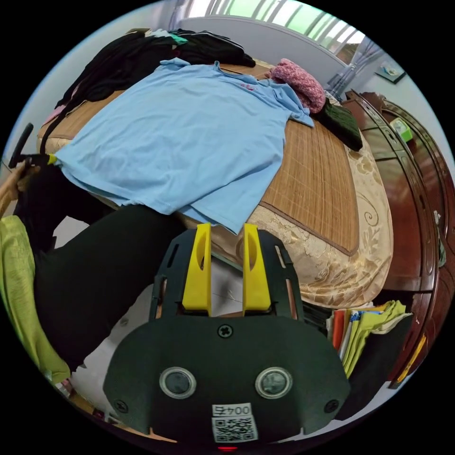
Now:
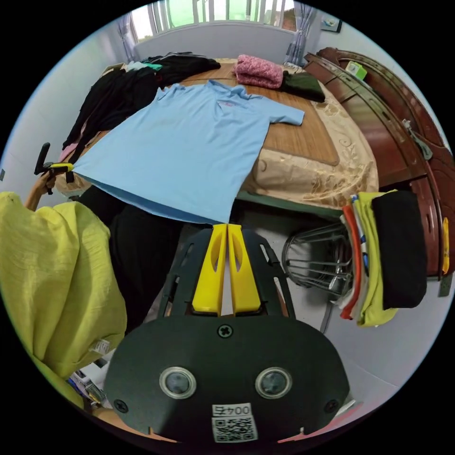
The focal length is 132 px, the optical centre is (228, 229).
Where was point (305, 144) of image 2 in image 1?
[330, 214]
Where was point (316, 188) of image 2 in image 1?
[317, 283]
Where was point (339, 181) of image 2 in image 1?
[348, 277]
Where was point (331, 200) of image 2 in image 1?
[327, 299]
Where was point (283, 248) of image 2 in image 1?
hidden
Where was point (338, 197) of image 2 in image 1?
[337, 298]
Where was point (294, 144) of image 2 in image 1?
[317, 212]
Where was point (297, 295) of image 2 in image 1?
hidden
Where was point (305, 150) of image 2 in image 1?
[328, 225]
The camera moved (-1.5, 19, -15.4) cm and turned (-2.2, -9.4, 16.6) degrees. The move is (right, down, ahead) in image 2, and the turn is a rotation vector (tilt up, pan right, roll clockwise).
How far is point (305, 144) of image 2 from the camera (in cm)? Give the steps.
Match in image 1: (330, 214)
Lens distortion: too large to triangulate
Estimated depth ≈ 37.5 cm
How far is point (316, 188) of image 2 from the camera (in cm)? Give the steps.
Match in image 1: (317, 283)
Lens distortion: too large to triangulate
Estimated depth ≈ 38.6 cm
